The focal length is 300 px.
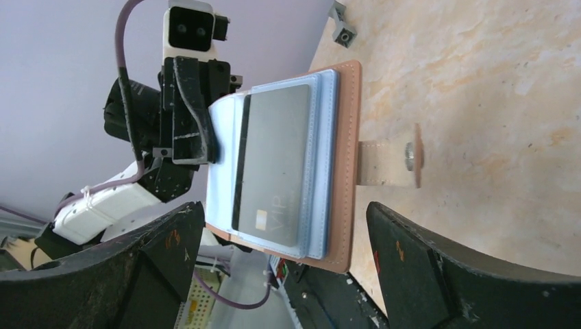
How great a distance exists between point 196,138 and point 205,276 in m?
0.686

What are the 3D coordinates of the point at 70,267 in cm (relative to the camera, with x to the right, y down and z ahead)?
(-5.1, 2.3, 6.8)

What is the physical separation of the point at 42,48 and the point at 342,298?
750 millimetres

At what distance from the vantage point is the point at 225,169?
203mm

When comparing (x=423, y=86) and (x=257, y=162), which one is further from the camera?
(x=423, y=86)

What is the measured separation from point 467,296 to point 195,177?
0.766 meters

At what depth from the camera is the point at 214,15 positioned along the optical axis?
11.15 inches

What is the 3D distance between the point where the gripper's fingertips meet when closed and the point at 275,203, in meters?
0.014

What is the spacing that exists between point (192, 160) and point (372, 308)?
0.245 m

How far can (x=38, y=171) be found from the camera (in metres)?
0.662

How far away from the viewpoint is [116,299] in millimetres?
75

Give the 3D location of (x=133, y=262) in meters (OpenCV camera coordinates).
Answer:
(-0.044, 0.027, 0.082)

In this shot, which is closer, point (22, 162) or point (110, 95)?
point (110, 95)

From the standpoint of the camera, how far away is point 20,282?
0.048 metres

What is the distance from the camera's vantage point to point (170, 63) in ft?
0.904

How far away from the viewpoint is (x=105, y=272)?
0.070 m

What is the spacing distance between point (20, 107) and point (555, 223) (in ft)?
2.892

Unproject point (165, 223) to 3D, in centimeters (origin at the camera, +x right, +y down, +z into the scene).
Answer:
(-4.6, 2.1, 10.8)

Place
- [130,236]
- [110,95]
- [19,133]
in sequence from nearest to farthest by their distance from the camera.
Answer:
1. [130,236]
2. [110,95]
3. [19,133]

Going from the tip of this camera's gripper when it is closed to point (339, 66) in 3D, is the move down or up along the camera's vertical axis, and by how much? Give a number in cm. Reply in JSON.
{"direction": "up", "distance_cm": 7.0}

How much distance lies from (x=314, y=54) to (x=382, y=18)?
1.034 ft

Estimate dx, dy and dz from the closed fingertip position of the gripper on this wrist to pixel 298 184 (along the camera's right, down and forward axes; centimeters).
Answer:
(0.8, -1.2, 0.3)

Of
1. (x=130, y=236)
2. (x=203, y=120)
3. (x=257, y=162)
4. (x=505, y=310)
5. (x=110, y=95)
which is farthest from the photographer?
(x=110, y=95)

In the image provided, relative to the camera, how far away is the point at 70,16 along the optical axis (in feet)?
1.998

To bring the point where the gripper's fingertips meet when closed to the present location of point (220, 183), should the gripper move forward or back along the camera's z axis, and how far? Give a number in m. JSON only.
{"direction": "forward", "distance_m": 0.058}

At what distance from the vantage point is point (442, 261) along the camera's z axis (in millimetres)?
78

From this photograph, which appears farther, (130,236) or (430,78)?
(430,78)
